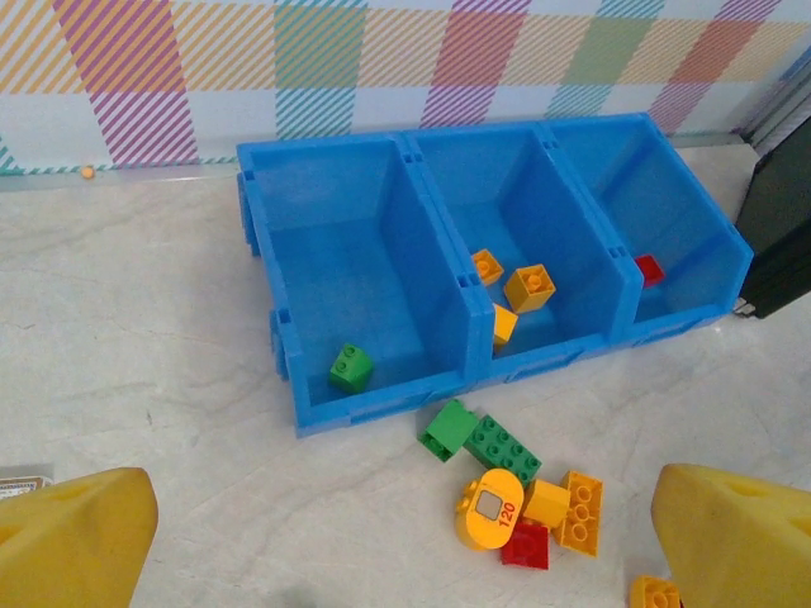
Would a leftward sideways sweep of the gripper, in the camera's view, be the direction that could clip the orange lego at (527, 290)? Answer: No.
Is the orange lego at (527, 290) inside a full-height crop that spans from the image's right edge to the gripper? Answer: Yes.
